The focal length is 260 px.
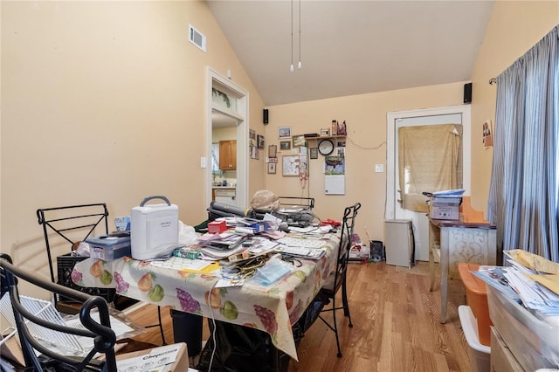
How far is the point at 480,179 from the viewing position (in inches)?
114

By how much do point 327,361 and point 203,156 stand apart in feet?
7.73

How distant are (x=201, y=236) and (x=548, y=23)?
2.49 meters

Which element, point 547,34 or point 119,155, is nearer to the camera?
point 547,34

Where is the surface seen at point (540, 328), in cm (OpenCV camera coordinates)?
(64, 35, 64)

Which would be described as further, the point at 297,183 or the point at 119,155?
the point at 297,183

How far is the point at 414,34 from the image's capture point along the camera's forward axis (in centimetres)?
295

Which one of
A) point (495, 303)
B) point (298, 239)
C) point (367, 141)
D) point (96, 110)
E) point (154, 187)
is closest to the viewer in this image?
point (495, 303)

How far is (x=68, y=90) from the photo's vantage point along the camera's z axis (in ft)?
5.99

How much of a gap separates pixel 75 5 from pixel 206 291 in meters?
2.23

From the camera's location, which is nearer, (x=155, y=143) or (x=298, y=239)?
(x=298, y=239)

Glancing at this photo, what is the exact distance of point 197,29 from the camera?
2924mm

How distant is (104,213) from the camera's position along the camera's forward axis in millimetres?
2043

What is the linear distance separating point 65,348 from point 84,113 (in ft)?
5.64

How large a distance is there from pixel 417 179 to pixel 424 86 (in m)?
1.26

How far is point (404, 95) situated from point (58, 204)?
13.1ft

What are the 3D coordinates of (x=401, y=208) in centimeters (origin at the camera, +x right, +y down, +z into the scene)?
(172, 31, 365)

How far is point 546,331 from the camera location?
0.62 meters

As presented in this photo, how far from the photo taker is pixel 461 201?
7.36 ft

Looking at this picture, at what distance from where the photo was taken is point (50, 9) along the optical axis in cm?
172

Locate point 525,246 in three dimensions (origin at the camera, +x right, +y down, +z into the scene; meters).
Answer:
(1.64, 0.40, 1.73)

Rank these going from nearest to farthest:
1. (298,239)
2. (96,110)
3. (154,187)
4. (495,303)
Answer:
1. (495,303)
2. (298,239)
3. (96,110)
4. (154,187)

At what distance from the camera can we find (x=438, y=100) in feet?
11.3
